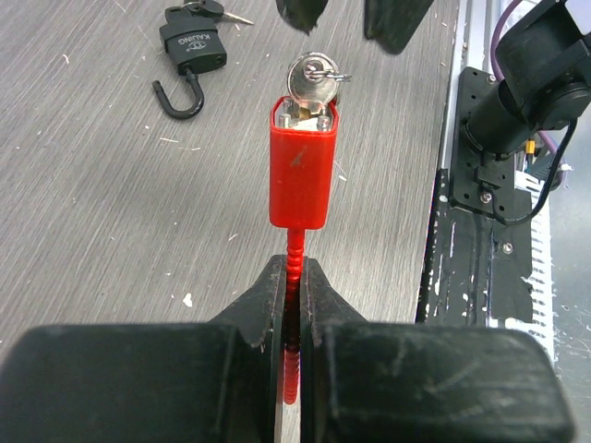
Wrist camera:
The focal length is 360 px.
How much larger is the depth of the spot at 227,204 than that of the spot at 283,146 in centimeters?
Roughly 23.5 cm.
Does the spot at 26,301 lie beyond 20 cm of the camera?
yes
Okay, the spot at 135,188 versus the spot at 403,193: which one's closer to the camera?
It looks like the spot at 135,188 is nearer.
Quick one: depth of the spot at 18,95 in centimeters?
The spot at 18,95 sits about 33.1 cm away.
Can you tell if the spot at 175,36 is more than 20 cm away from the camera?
yes
